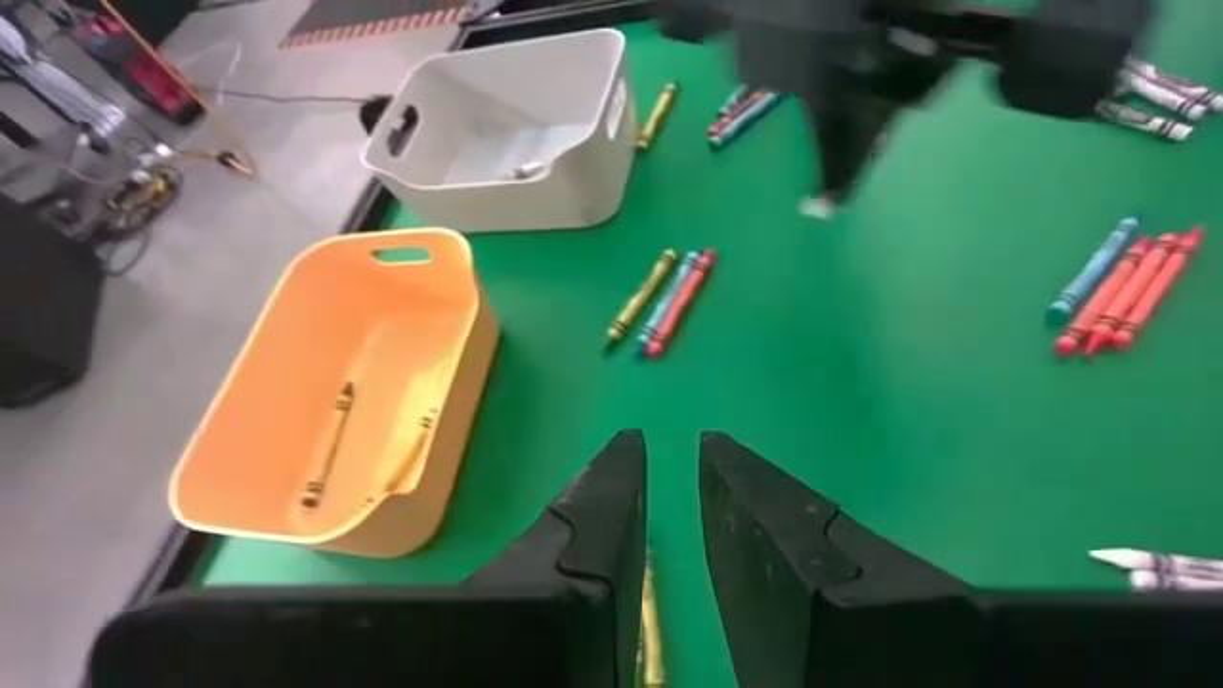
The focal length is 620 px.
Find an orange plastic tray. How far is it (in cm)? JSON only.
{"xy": [375, 325], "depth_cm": 47.3}
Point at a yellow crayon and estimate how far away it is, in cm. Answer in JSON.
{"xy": [664, 264], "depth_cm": 42.8}
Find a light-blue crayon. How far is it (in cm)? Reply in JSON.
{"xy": [1080, 287], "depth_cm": 33.5}
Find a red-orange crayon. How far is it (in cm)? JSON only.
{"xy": [1067, 343], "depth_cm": 32.1}
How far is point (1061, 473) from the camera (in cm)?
29.5
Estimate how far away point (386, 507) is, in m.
0.315
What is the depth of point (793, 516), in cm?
7.3
